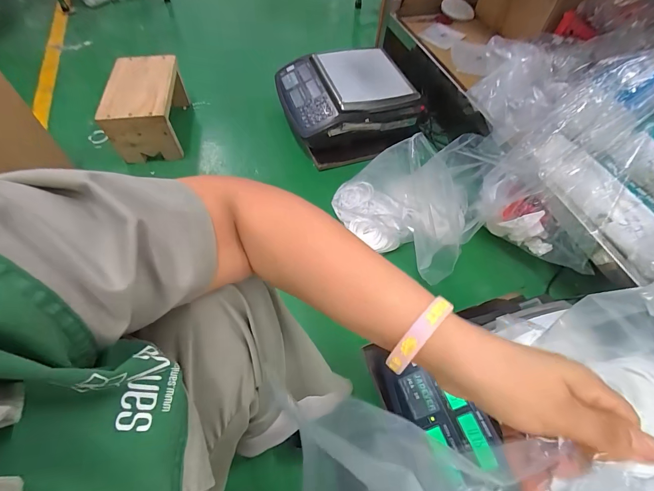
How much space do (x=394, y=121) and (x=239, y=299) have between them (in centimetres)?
80.7

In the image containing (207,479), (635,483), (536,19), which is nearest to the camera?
(207,479)

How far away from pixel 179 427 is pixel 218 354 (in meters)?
0.079

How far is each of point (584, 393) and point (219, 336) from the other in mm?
250

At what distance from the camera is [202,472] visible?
0.212m

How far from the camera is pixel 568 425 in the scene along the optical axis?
168mm

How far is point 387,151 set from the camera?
2.086ft

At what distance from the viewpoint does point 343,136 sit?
36.33 inches

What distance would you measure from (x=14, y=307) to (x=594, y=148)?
0.801 metres

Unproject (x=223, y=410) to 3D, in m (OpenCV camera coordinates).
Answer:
(-0.093, 0.149, 0.289)

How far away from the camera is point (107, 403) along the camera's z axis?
178 millimetres

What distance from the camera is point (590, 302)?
358mm

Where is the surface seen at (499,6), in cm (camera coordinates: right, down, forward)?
(52.3, -72.6, 97.3)

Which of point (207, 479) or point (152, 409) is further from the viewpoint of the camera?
point (207, 479)

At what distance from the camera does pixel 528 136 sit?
0.670 meters

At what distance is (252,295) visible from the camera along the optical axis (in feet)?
0.976

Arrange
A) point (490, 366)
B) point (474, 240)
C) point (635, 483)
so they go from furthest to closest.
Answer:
point (474, 240), point (635, 483), point (490, 366)

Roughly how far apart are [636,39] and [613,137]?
32.7 centimetres

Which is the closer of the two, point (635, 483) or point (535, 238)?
point (635, 483)

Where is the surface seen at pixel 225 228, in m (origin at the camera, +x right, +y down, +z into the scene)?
(-0.078, -0.013, 0.245)

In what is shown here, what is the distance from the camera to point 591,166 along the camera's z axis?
60.8cm

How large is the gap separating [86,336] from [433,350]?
7.52 inches

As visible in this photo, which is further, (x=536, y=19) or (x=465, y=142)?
(x=536, y=19)
